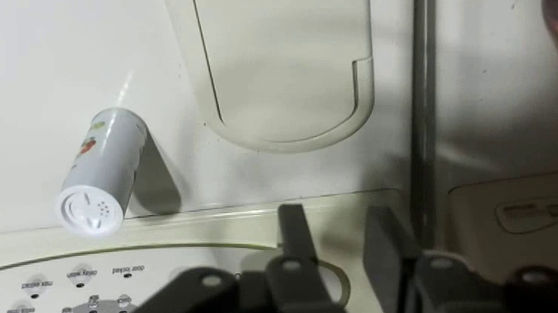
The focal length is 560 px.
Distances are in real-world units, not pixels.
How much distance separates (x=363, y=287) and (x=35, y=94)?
264 millimetres

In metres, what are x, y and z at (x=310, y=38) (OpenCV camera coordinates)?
(0.019, -0.074, 0.351)

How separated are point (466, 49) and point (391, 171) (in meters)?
0.10

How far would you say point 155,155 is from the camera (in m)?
0.41

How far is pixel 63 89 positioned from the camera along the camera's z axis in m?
0.37

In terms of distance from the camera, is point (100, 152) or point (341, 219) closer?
point (100, 152)

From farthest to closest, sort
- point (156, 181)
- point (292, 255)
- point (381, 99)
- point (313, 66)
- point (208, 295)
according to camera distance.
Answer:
point (156, 181)
point (381, 99)
point (313, 66)
point (292, 255)
point (208, 295)

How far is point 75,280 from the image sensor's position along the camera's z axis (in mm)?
414

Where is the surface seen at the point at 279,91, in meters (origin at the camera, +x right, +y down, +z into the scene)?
(0.000, -0.043, 0.370)

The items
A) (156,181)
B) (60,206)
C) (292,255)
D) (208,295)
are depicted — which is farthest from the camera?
(156,181)

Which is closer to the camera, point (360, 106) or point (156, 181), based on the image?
point (360, 106)

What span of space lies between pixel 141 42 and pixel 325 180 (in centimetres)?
16.9

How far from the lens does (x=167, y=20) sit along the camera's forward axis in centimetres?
34.6

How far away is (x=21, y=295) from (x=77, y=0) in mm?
228

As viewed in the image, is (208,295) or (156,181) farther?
(156,181)

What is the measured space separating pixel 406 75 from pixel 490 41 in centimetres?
5.4

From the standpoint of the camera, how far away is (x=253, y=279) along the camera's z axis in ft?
0.43

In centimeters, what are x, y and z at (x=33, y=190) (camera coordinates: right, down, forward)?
(-19.1, 2.7, 41.9)

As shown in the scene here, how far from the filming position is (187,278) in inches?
4.67

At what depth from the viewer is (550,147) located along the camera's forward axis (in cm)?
41.5

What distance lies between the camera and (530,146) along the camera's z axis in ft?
1.36

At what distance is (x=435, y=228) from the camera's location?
1.492ft

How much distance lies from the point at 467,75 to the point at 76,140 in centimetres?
27.5
